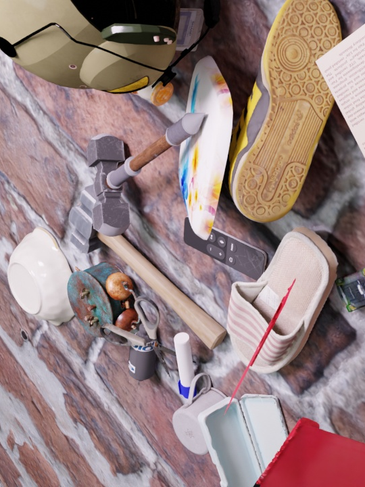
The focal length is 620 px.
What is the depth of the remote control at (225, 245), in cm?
85.8
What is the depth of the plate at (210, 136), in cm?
74.3
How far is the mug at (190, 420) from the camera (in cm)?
96.8
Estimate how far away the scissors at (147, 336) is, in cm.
98.5
